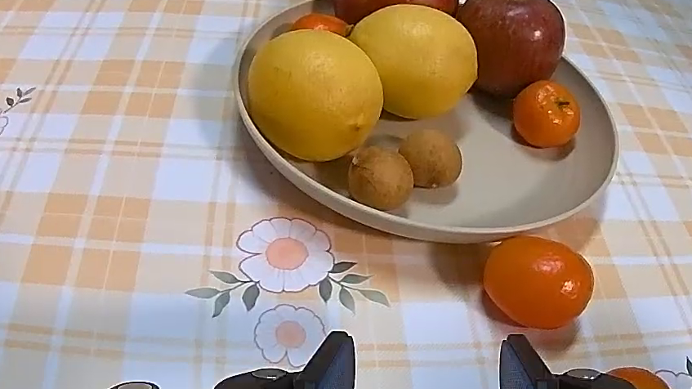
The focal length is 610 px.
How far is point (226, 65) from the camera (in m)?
0.322
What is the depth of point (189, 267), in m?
0.228
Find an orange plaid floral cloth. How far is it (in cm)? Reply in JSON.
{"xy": [34, 207], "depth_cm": 22.7}
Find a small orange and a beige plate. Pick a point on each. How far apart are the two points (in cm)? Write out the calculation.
Small orange: pixel (538, 282), depth ~ 22.7 cm
Beige plate: pixel (511, 190), depth ~ 29.6 cm
Difference in the image plane ~ 3.6 cm
Depth difference = 29.6 - 22.7 = 6.9 cm
Total distance = sqrt(difference in the image plane**2 + depth difference**2) = sqrt(3.6**2 + 6.9**2) = 7.8 cm
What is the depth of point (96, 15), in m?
0.333
